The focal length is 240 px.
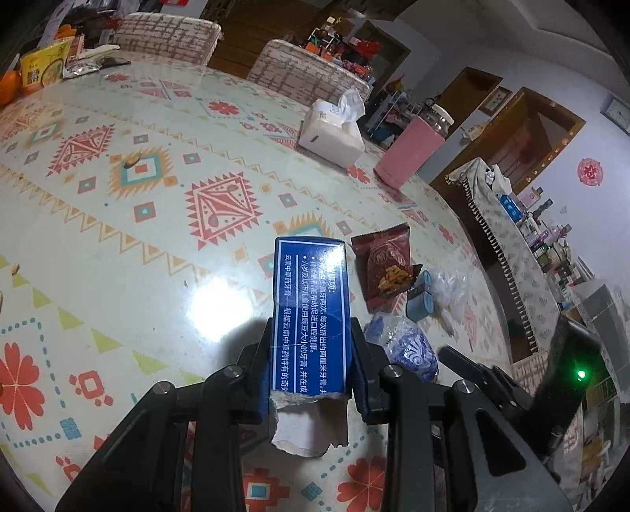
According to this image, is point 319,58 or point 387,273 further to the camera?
point 319,58

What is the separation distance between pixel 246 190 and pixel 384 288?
165 millimetres

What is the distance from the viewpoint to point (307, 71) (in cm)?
64.2

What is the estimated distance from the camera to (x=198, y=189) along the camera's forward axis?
0.650 feet

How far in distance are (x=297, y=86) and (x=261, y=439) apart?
91.4 centimetres

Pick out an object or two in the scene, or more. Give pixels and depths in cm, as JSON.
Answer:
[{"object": "torn blue toothpaste box", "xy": [311, 311], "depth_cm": 9.5}, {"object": "cloth-covered cabinet", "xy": [512, 252], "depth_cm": 98.9}]

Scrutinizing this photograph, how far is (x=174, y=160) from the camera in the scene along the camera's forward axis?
0.202 m

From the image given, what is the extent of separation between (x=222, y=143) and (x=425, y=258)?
33.0cm

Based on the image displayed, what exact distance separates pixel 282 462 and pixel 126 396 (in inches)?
3.94

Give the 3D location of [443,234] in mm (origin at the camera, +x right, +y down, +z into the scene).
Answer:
(277, -60, 463)

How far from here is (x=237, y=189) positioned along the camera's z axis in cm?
22.3

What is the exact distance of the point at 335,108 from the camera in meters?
0.354

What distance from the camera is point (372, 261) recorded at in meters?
0.231

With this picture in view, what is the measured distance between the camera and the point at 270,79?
0.658 metres

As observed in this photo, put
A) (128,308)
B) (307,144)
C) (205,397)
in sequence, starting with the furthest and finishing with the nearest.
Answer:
(307,144), (128,308), (205,397)

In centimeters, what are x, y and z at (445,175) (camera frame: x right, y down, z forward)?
(152.8, -100.8, 236.9)

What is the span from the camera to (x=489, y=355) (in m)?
0.307

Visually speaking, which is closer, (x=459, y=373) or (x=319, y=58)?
(x=459, y=373)
